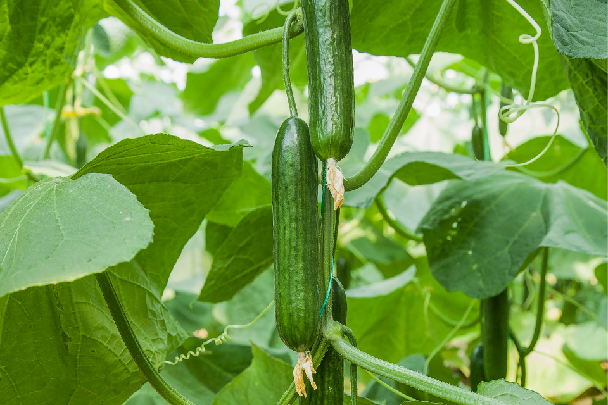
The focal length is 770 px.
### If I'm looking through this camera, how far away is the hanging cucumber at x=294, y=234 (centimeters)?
Maybe 48.2cm.

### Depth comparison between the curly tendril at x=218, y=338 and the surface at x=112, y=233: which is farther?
The curly tendril at x=218, y=338 is deeper.

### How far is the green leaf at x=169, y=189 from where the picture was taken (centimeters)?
60.9cm or so.

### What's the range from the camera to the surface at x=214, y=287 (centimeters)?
The surface at x=214, y=287 sits about 68.5cm away.

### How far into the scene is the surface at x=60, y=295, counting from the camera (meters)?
Around 0.543m.

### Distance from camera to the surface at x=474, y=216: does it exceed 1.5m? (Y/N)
N

